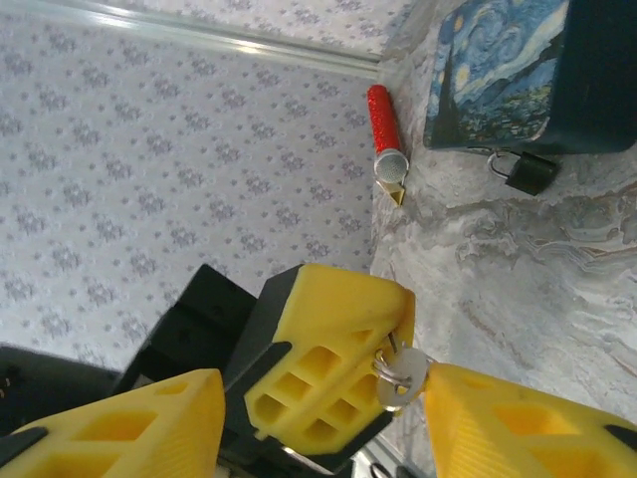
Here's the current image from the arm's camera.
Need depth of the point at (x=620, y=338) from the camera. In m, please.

I'd estimate 0.256 m.

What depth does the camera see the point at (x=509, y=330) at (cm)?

35.9 cm from the camera.

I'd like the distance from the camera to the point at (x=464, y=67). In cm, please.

Somewhere near 33.4 cm.

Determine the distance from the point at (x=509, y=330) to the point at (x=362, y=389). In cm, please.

It's about 30.5 cm.

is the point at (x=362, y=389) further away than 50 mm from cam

Yes

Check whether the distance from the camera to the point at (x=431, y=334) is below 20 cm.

No

